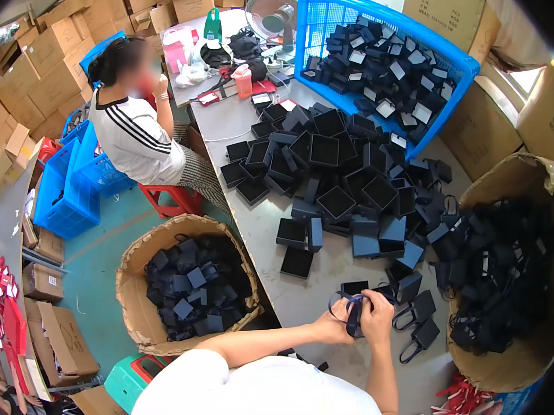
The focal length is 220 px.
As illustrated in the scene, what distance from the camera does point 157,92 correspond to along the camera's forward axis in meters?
0.680

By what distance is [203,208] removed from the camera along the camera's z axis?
145.6 cm

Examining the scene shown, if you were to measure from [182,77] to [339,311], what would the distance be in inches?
53.91

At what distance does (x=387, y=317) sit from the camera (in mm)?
351

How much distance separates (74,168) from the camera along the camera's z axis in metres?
1.152

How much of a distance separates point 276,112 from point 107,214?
169.6 cm

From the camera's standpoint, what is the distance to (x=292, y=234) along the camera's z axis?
0.655 meters

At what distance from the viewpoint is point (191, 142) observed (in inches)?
54.48

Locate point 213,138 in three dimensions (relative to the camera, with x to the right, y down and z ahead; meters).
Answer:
(-0.273, -0.300, 0.871)

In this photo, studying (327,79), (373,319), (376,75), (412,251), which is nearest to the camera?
(373,319)

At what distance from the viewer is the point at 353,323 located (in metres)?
0.392

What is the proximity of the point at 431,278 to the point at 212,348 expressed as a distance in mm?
772

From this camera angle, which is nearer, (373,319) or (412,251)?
(373,319)

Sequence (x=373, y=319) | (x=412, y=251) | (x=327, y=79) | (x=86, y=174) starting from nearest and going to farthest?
(x=373, y=319)
(x=412, y=251)
(x=327, y=79)
(x=86, y=174)

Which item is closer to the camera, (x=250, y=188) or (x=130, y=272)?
(x=250, y=188)

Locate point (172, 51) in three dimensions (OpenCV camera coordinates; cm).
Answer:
(-65.1, -101.1, 97.6)

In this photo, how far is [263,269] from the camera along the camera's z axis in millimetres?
659

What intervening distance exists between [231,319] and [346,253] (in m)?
0.676

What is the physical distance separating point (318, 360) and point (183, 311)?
0.746 meters

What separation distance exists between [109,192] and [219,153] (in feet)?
4.995

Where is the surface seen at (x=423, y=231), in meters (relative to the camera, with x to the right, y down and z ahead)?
(0.549, 0.087, 0.665)

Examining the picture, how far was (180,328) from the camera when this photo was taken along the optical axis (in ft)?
3.209

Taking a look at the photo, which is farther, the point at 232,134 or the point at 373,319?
the point at 232,134
